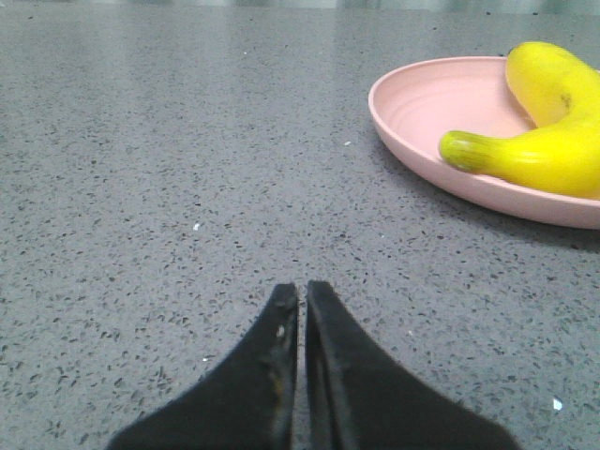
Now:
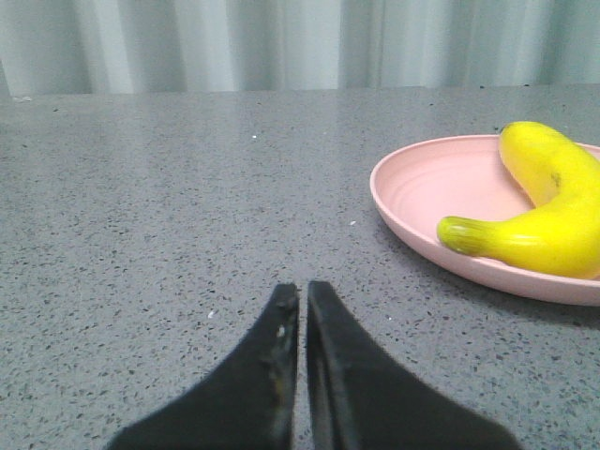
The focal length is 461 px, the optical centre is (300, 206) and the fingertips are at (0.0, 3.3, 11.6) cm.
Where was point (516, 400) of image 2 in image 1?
[508, 317]
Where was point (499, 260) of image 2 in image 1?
[502, 178]
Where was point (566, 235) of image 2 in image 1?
[577, 153]
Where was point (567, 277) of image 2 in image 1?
[573, 196]
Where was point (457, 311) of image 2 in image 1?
[452, 231]
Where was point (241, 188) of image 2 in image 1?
[230, 105]
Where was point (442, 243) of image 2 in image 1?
[443, 159]
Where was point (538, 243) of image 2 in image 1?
[546, 160]
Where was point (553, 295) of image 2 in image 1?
[554, 217]
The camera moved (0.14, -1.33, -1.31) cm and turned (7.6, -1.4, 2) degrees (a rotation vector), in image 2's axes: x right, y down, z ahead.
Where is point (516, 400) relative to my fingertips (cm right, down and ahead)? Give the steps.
In image 1: (508, 317)
Lens distortion: small
Corrected for the turn = (508, 317) rotated by (-7.6, 1.4, -2) degrees = (536, 378)
Shift in y = 378 − 400 = -22 px
Pixels from centre = 378 − 206 = 172 px
Depth = (focal length × move down − pixels from centre × move ahead) ÷ shift = (461 × (-1.33) − 172 × (-1.31)) ÷ (-22) = (-613.13 − (-225.32)) ÷ (-22) = -387.81 ÷ (-22) = 17.6 cm
Right of the camera ≈ 8.1 cm
Down from the camera ≈ 7.3 cm
Offset = (right, down, depth) − fingertips = (8.1, 7.3, 17.6) − (0.0, 3.3, 11.6) = (8.1, 4.0, 6.0) cm
Would closing now pinch that exact spot? no
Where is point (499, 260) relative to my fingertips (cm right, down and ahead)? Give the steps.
In image 1: (502, 178)
Lens distortion: small
Corrected for the turn = (502, 178) rotated by (-7.6, 1.4, -2) degrees = (515, 232)
Shift in y = 232 − 260 = -28 px
Pixels from centre = 232 − 206 = 26 px
Depth = (focal length × move down − pixels from centre × move ahead) ÷ shift = (461 × (-1.33) − 26 × (-1.31)) ÷ (-28) = (-613.13 − (-34.06)) ÷ (-28) = -579.07 ÷ (-28) = 20.7 cm
Right of the camera = (x − centre x) × depth ÷ focal length = (499 − 300) × 20.7 ÷ 461 = 8.9 cm
Down from the camera = (y − centre y) × depth ÷ focal length = (260 − 206) × 20.7 ÷ 461 = 2.4 cm
Offset = (right, down, depth) − fingertips = (8.9, 2.4, 20.7) − (0.0, 3.3, 11.6) = (8.9, -0.9, 9.1) cm
Would closing now pinch that exact spot? no
